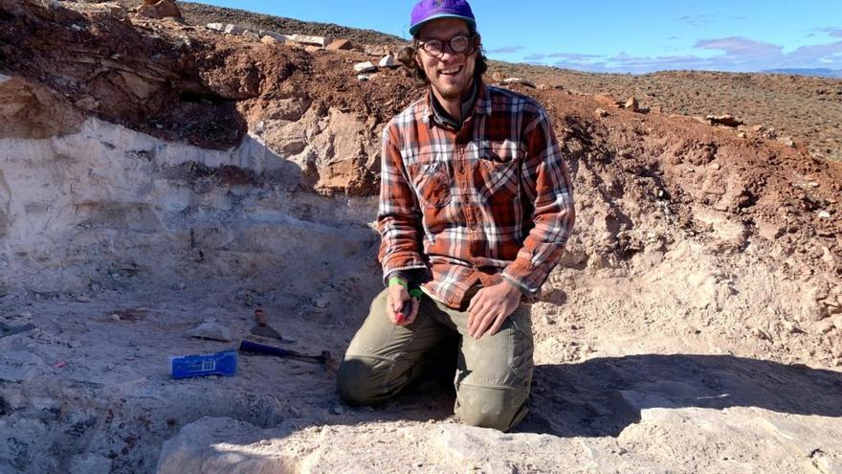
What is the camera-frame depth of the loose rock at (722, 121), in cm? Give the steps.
Opposite edges: (705, 117), (743, 122)
Real size parallel to the image plane: about 31.6 cm
Size in the image = sqrt((743 - 705)^2 + (122 - 117)^2) = 38 px
Focal length: about 700 px
Distance from the camera = focal length * real size / size in the image = 700 * 31.6 / 38 = 582.1 cm
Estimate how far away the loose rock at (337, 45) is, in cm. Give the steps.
Opposite edges: (326, 46), (352, 45)
Real size parallel to the image plane: about 23.8 cm
Size in the image = sqrt((352 - 326)^2 + (46 - 45)^2) = 26 px
Distance from the camera = focal length * real size / size in the image = 700 * 23.8 / 26 = 640.8 cm
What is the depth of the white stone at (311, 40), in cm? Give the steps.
Opposite edges: (287, 36), (329, 43)
Real size parallel to the image plane: about 39.3 cm
Size in the image = sqrt((329 - 287)^2 + (43 - 36)^2) = 43 px
Distance from the camera = focal length * real size / size in the image = 700 * 39.3 / 43 = 639.8 cm
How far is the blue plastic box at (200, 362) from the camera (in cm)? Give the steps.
Opposite edges: (170, 366), (238, 362)
Real size parallel to the image plane: about 30.5 cm
Size in the image = sqrt((238 - 170)^2 + (366 - 362)^2) = 68 px
Distance from the camera = focal length * real size / size in the image = 700 * 30.5 / 68 = 314.0 cm
